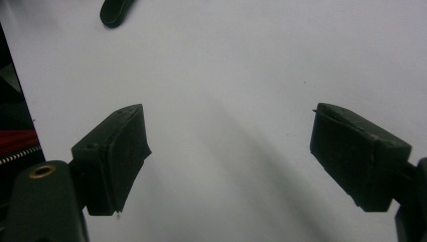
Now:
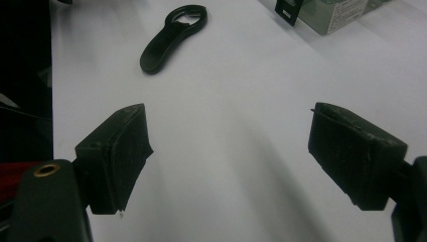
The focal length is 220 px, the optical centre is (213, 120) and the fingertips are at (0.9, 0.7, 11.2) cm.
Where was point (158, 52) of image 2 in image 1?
[118, 3]
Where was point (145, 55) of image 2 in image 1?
[105, 8]
